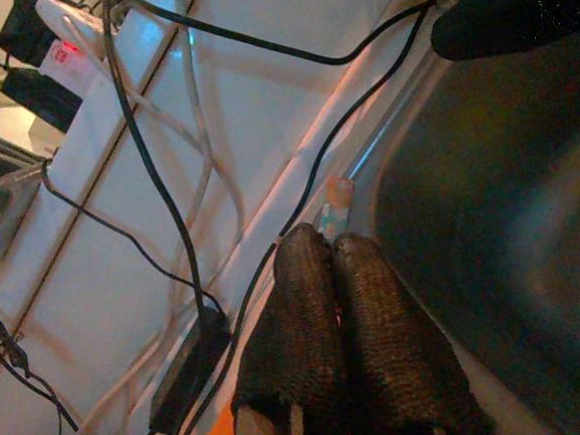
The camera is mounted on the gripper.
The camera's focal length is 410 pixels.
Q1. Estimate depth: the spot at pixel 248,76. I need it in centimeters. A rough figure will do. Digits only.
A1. 41

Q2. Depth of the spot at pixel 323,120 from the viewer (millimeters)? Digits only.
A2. 433

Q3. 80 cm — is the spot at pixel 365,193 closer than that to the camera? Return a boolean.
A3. True

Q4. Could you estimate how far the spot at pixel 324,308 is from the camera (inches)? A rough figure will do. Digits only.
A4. 3

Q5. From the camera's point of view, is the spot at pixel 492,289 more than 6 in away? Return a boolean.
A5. True

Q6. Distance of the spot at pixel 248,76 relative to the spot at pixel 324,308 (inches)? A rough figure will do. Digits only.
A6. 15

